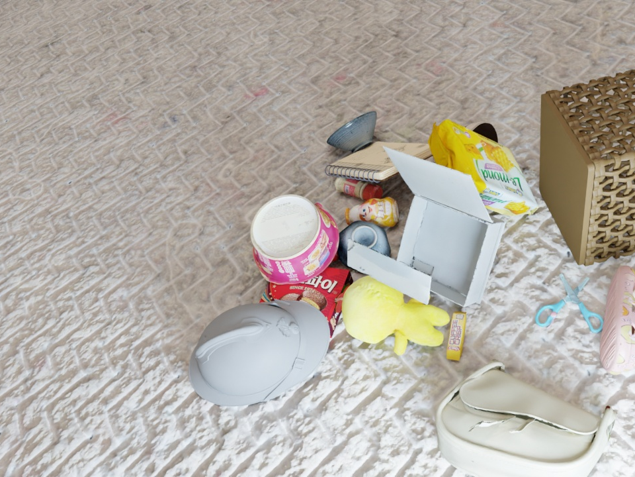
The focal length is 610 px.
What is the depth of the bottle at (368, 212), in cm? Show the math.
Opposite edges: (344, 212), (399, 212)
Physical span ≈ 11.3 cm
Span in the image = 399 - 344 = 55 px
Distance from the camera = focal length * physical span / span in the image = 610 * 11.3 / 55 = 125.3 cm
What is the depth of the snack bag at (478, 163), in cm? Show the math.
Opposite edges: (434, 123), (534, 212)
Physical span ≈ 25.8 cm
Span in the image = sqrt((534 - 434)^2 + (212 - 123)^2) = 134 px
Distance from the camera = focal length * physical span / span in the image = 610 * 25.8 / 134 = 117.4 cm
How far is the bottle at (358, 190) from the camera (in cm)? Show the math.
Opposite edges: (334, 185), (382, 194)
Physical span ≈ 10.7 cm
Span in the image = sqrt((382 - 334)^2 + (194 - 185)^2) = 49 px
Distance from the camera = focal length * physical span / span in the image = 610 * 10.7 / 49 = 133.2 cm
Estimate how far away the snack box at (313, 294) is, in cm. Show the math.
Opposite edges: (267, 283), (340, 315)
Physical span ≈ 15.3 cm
Span in the image = sqrt((340 - 267)^2 + (315 - 283)^2) = 80 px
Distance from the camera = focal length * physical span / span in the image = 610 * 15.3 / 80 = 116.7 cm
